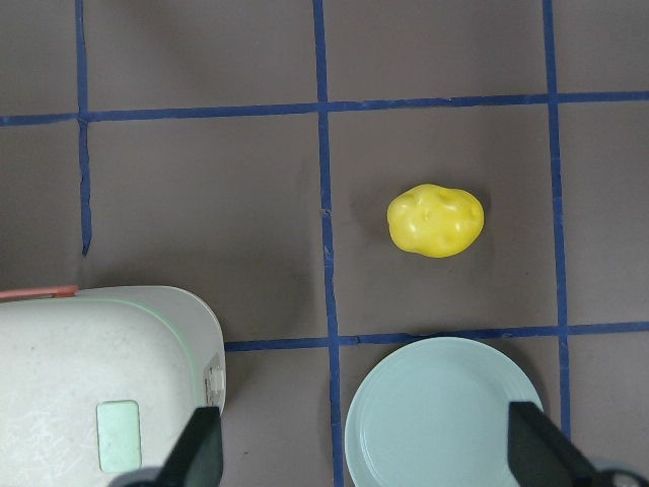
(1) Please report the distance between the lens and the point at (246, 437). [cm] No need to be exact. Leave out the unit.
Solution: 48
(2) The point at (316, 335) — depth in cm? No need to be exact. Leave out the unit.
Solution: 48
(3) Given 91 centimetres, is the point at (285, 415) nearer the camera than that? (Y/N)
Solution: Y
